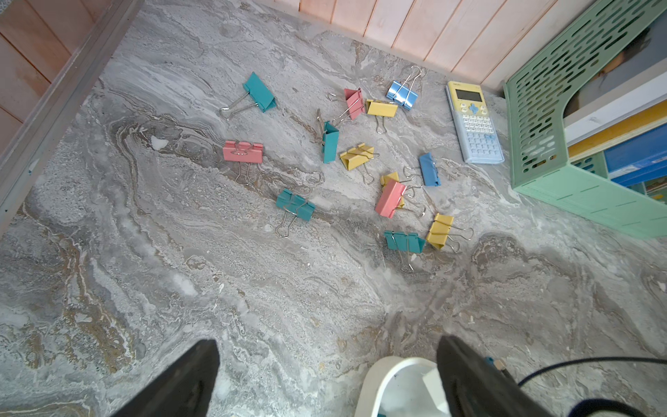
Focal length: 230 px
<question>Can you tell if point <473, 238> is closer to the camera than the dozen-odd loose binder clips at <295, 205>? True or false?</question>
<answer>false</answer>
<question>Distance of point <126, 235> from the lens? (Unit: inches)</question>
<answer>Close to 10.7 inches.</answer>
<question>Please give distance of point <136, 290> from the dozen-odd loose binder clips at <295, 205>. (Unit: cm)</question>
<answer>roughly 19.8 centimetres</answer>
